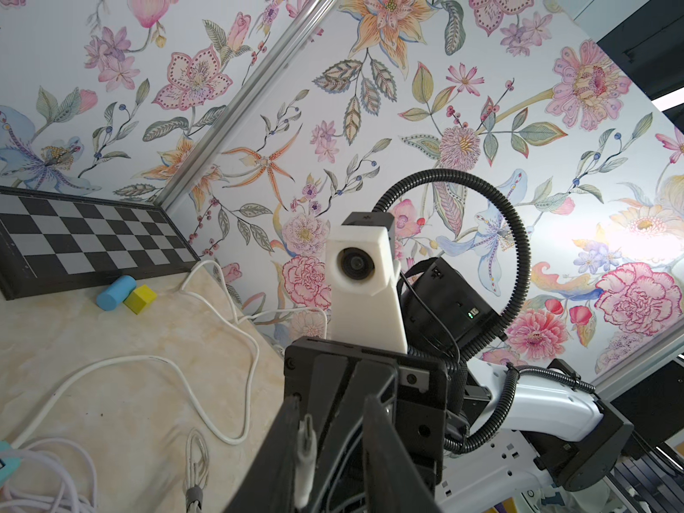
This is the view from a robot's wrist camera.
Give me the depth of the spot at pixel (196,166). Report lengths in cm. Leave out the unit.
74.3

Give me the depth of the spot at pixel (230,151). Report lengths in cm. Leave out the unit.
74.6

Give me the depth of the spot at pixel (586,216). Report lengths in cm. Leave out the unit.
65.3

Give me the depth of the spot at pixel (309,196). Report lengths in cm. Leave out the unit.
73.0

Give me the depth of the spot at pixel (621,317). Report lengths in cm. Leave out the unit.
66.7

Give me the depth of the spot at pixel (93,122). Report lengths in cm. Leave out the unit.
47.5

